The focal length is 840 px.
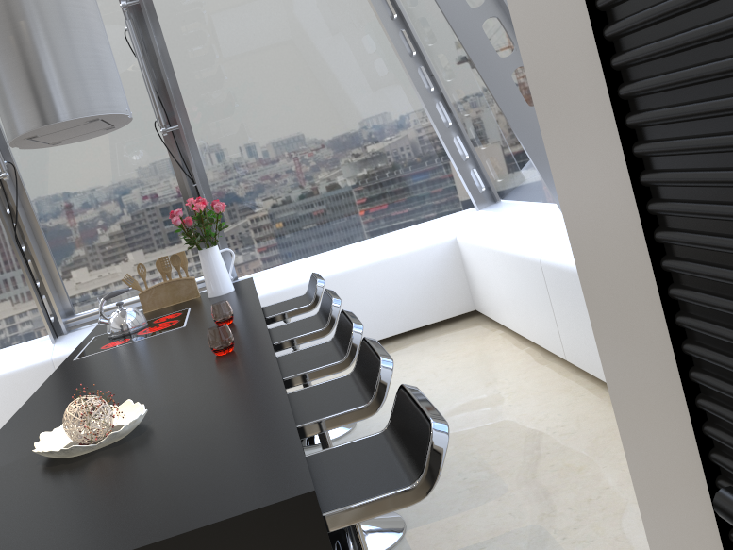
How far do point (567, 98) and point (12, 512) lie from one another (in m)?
1.64

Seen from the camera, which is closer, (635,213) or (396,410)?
(635,213)

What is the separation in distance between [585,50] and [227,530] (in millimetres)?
1109

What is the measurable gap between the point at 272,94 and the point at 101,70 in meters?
2.27

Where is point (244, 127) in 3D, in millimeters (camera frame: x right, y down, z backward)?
(-900, -1088, -6112)

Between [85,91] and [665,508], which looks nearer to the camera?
[665,508]

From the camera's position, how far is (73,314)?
6.31 metres

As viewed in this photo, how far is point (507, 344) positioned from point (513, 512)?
7.48 ft

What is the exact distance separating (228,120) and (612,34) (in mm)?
5444

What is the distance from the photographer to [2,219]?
5.64 metres

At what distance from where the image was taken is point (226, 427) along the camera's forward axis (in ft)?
7.15

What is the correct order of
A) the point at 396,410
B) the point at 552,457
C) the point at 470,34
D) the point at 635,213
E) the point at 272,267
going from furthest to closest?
1. the point at 272,267
2. the point at 470,34
3. the point at 552,457
4. the point at 396,410
5. the point at 635,213

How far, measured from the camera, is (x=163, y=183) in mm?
6125

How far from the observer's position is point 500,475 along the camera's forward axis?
3.54 meters

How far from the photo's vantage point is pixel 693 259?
84 cm

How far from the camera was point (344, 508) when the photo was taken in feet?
5.84

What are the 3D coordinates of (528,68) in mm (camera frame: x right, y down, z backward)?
(214, -274, -1110)

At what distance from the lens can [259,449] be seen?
194 centimetres

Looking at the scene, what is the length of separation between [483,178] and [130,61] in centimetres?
284

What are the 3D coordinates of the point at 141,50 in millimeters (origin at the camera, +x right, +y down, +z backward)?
(-1506, -1500, -5468)

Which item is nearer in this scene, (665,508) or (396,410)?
(665,508)

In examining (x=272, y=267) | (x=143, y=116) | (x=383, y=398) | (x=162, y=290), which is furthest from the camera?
(x=272, y=267)

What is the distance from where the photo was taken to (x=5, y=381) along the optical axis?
583 centimetres
